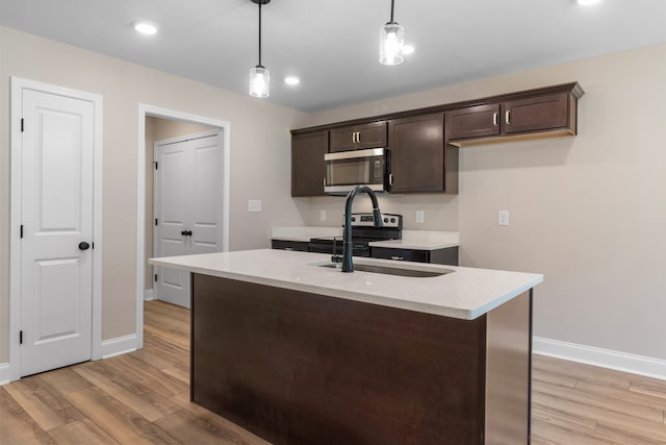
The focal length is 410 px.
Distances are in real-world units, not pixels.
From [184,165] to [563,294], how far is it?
4.14 metres

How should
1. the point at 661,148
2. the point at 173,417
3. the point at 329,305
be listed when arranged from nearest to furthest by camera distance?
the point at 329,305
the point at 173,417
the point at 661,148

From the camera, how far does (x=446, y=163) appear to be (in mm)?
3635

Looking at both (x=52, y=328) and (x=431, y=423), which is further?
(x=52, y=328)

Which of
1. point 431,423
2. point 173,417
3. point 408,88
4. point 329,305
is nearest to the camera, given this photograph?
point 431,423

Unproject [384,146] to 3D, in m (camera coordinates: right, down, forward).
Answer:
(0.50, -0.74, 4.00)

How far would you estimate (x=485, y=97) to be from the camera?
11.5 feet

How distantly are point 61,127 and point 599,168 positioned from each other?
3.98 meters

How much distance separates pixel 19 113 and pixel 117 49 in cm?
81

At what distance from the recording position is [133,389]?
2.62m

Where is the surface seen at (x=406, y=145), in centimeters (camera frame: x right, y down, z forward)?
(68, -72, 385)

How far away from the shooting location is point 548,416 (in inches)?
91.0

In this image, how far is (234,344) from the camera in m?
2.18

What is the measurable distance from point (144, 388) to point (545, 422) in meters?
2.40

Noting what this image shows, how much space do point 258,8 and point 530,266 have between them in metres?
2.84

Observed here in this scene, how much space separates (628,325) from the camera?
120 inches

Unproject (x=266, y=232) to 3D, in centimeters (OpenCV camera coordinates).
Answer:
(-73, 11, 455)

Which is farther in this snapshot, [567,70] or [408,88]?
[408,88]

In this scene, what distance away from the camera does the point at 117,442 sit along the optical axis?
6.59 ft

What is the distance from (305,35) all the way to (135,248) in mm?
2155

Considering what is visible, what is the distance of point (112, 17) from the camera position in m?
2.59

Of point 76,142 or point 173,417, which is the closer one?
point 173,417

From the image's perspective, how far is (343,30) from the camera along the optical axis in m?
2.75
